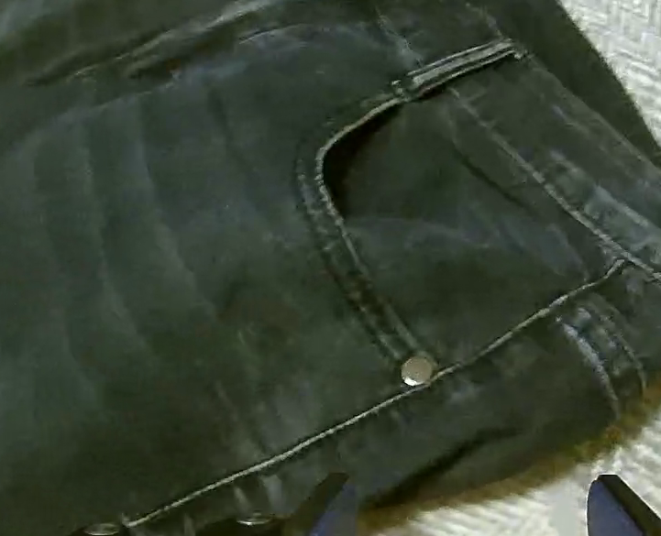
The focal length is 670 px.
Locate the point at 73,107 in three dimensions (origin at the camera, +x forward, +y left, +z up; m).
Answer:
(0.305, 0.123, 0.076)

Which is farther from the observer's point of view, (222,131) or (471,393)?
(222,131)

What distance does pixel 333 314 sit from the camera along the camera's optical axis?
22.0 centimetres

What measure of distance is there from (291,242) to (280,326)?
0.103 feet

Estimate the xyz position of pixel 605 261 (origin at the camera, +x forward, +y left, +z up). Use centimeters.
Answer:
(21.1, -8.9, 0.3)

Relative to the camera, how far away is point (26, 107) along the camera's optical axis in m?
0.32

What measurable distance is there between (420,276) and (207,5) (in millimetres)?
195

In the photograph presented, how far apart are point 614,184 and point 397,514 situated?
13.8 centimetres

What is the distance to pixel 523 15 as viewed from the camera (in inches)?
11.25

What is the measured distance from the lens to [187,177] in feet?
0.87

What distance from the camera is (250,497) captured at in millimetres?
202

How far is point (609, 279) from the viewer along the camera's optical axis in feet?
0.68

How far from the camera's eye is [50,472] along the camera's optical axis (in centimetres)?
21.8

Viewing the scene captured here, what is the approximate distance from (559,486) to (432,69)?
0.558 feet

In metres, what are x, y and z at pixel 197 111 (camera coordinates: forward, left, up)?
(0.284, 0.057, 0.066)

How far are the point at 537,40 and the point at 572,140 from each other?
6.0 centimetres

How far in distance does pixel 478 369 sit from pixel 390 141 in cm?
9.9

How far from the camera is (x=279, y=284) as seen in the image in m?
0.23

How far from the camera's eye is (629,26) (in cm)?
27.7

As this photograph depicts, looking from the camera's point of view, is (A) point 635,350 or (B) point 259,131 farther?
(B) point 259,131
